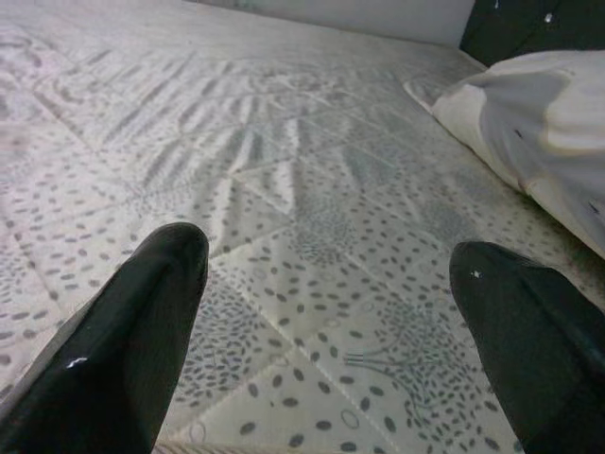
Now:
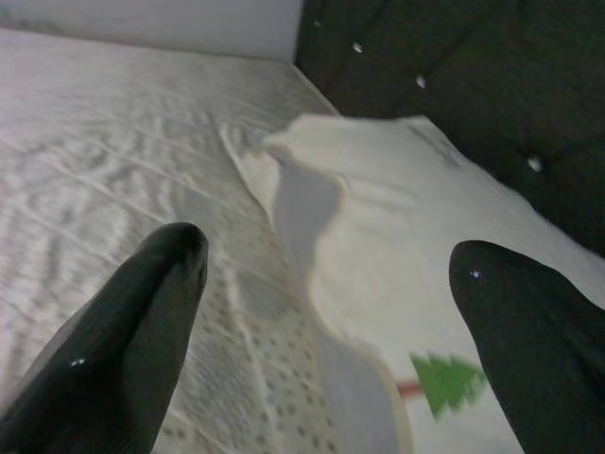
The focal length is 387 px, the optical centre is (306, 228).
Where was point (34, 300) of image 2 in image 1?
[298, 151]
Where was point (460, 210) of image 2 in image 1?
out of view
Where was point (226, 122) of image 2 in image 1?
[408, 81]
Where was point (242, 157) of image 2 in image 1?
[430, 103]
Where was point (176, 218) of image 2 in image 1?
[387, 129]
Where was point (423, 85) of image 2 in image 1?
out of view
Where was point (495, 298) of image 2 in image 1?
on the gripper
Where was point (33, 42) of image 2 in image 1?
[244, 17]
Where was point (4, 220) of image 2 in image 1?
[262, 106]
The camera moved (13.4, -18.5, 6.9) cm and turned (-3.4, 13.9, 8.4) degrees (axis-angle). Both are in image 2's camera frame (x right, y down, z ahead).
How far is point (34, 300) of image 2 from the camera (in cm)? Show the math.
Match in image 1: (298, 151)
Lens distortion: small
With the camera's turn undone = (298, 151) rotated by (3.4, -13.9, -8.4) degrees = (187, 132)
Parallax in y = 132 - 300 = -168 px
Pixels from centre = 132 - 228 = -96 px
Depth = (focal length × move down - pixels from centre × move ahead) / parallax = (387 × (-18.5) - (-96) × 6.9) / (-168) = (-7159.5 - (-662.4)) / (-168) = -6497.1 / (-168) = 38.7 cm
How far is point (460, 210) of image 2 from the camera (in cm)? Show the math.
Match in image 1: out of view, so can't triangulate
Estimated depth ≈ 36.5 cm
